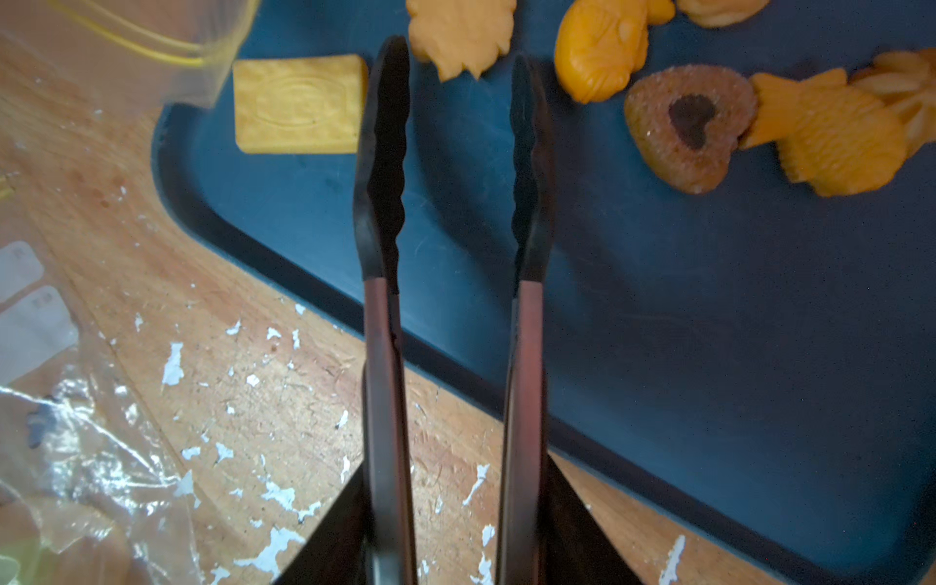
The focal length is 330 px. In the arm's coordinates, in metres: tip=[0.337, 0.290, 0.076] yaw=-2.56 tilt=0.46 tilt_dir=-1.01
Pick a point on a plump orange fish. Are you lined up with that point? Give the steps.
Plump orange fish: pixel (600, 48)
Spot straight below the gripper: (458, 399)
Error right in the image ~ 0.055 m
Error up in the image ~ 0.138 m
Image right, in the arm's axes = (cos(yaw), sin(yaw)) = (cos(-2.56), sin(-2.56)) = (-0.836, -0.549)
Image up, in the arm's axes = (-sin(yaw), cos(yaw)) = (0.549, -0.836)
Move = error right * image right + error up * image up = 0.055 * (-0.836, -0.549) + 0.138 * (0.549, -0.836) = (0.030, -0.146) m
New position = tip + move = (0.337, 0.290) + (0.030, -0.146) = (0.367, 0.144) m
Length of the move = sqrt(0.030**2 + (-0.146)**2) = 0.149 m
Lined up (within 0.02 m)? 0.149 >= 0.02, so no
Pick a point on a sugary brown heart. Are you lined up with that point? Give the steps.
Sugary brown heart: pixel (688, 126)
Spot straight below the gripper: (458, 399)
Error right in the image ~ 0.095 m
Error up in the image ~ 0.113 m
Image right, in the arm's axes = (cos(yaw), sin(yaw)) = (cos(-2.56), sin(-2.56)) = (-0.836, -0.549)
Image up, in the arm's axes = (-sin(yaw), cos(yaw)) = (0.549, -0.836)
Move = error right * image right + error up * image up = 0.095 * (-0.836, -0.549) + 0.113 * (0.549, -0.836) = (-0.017, -0.147) m
New position = tip + move = (0.337, 0.290) + (-0.017, -0.147) = (0.320, 0.143) m
Length of the move = sqrt((-0.017)**2 + (-0.147)**2) = 0.148 m
Lined up (within 0.02 m)? 0.148 >= 0.02, so no
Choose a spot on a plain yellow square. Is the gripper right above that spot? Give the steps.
Plain yellow square: pixel (299, 104)
Spot straight below the gripper: (458, 399)
Error right in the image ~ -0.067 m
Error up in the image ~ 0.120 m
Image right, in the arm's axes = (cos(yaw), sin(yaw)) = (cos(-2.56), sin(-2.56)) = (-0.836, -0.549)
Image up, in the arm's axes = (-sin(yaw), cos(yaw)) = (0.549, -0.836)
Move = error right * image right + error up * image up = -0.067 * (-0.836, -0.549) + 0.120 * (0.549, -0.836) = (0.122, -0.064) m
New position = tip + move = (0.337, 0.290) + (0.122, -0.064) = (0.459, 0.226) m
Length of the move = sqrt(0.122**2 + (-0.064)**2) = 0.138 m
Lined up (within 0.02 m)? 0.138 >= 0.02, so no
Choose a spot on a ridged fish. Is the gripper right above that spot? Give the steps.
Ridged fish: pixel (830, 147)
Spot straight below the gripper: (458, 399)
Error right in the image ~ 0.150 m
Error up in the image ~ 0.104 m
Image right, in the arm's axes = (cos(yaw), sin(yaw)) = (cos(-2.56), sin(-2.56)) = (-0.836, -0.549)
Image up, in the arm's axes = (-sin(yaw), cos(yaw)) = (0.549, -0.836)
Move = error right * image right + error up * image up = 0.150 * (-0.836, -0.549) + 0.104 * (0.549, -0.836) = (-0.068, -0.169) m
New position = tip + move = (0.337, 0.290) + (-0.068, -0.169) = (0.269, 0.121) m
Length of the move = sqrt((-0.068)**2 + (-0.169)**2) = 0.182 m
Lined up (within 0.02 m)? 0.182 >= 0.02, so no
